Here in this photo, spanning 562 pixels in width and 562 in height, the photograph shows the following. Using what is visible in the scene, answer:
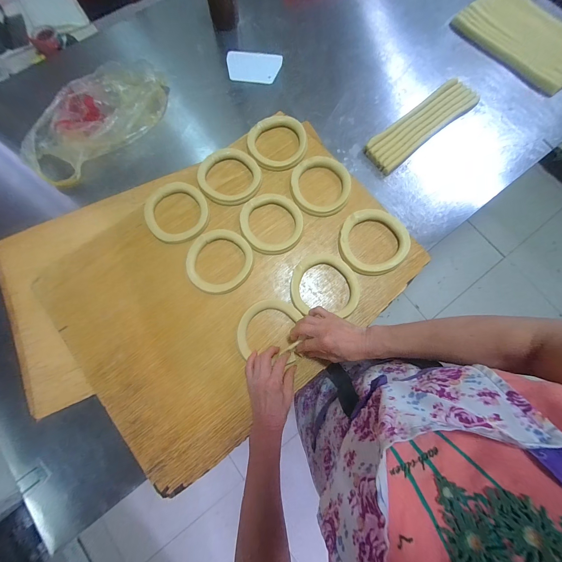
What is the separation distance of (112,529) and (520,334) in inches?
70.56

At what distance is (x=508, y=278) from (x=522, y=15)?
1.208 m

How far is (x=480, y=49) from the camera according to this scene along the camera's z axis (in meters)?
0.716

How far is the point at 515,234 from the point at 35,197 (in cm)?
231.7

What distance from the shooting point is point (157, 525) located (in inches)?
48.13

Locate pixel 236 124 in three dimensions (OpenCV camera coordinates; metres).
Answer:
(-0.122, -0.426, 0.665)

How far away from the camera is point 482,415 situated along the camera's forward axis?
0.194 m

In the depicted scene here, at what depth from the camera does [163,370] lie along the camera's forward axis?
1.636 feet

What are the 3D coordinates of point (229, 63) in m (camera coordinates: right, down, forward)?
(-0.145, -0.614, 0.690)

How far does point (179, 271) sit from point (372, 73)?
0.759 meters

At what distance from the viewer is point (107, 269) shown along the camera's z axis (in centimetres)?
54.2

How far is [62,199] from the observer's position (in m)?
0.866

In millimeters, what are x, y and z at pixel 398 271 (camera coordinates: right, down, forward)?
(256, -21, 532)

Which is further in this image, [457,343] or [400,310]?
[400,310]

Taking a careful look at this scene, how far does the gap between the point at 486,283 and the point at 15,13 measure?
2546mm

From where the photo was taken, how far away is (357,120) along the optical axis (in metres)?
0.645

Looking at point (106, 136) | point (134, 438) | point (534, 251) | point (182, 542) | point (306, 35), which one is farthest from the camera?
point (534, 251)

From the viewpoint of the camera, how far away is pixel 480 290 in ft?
4.549

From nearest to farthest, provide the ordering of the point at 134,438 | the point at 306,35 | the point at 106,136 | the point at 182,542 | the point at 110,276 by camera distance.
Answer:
the point at 134,438 < the point at 110,276 < the point at 106,136 < the point at 306,35 < the point at 182,542

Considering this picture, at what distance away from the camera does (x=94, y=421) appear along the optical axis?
0.484 meters

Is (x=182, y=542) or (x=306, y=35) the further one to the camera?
(x=182, y=542)

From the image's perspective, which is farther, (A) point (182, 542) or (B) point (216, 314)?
(A) point (182, 542)

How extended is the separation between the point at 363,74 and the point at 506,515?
90.6cm
